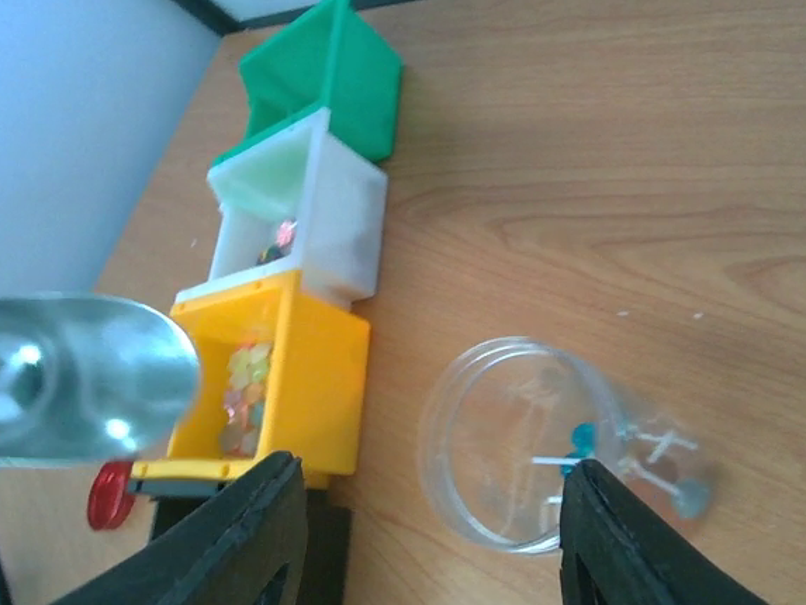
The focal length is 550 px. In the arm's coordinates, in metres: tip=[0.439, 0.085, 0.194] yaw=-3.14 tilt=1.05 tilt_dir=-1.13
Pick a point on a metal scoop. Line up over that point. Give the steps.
Metal scoop: at (89, 376)
Spot straight below the gripper: (699, 531)
Error right in the picture: about -0.145 m
Error up in the picture: about 0.042 m
Picture right, in the arm's axes = (cos(yaw), sin(yaw)) = (cos(-3.14), sin(-3.14)) = (-1.000, -0.002)
Picture up, in the arm's axes = (-sin(yaw), cos(yaw)) = (0.002, -1.000)
Move = error right * picture right + error up * picture up = -0.145 * (-1.000, -0.002) + 0.042 * (0.002, -1.000) = (0.145, -0.042) m
Target = tip + move = (0.439, 0.085) + (0.145, -0.042) = (0.584, 0.043) m
Length of the move = sqrt(0.145^2 + (-0.042)^2) = 0.151 m
Lined up to begin with (within 0.02 m)? 0.151 >= 0.02, so no
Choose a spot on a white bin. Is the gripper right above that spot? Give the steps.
White bin: at (260, 186)
Spot straight below the gripper: (699, 531)
Error right in the picture: about -0.281 m
Error up in the picture: about 0.263 m
Picture right, in the arm's axes = (cos(yaw), sin(yaw)) = (cos(-3.14), sin(-3.14)) = (-1.000, -0.002)
Picture up, in the arm's axes = (-sin(yaw), cos(yaw)) = (0.002, -1.000)
Move = error right * picture right + error up * picture up = -0.281 * (-1.000, -0.002) + 0.263 * (0.002, -1.000) = (0.282, -0.262) m
Target = tip + move = (0.439, 0.085) + (0.282, -0.262) = (0.721, -0.177) m
Length of the move = sqrt(0.282^2 + (-0.262)^2) = 0.385 m
Lined up (within 0.02 m)? 0.385 >= 0.02, so no
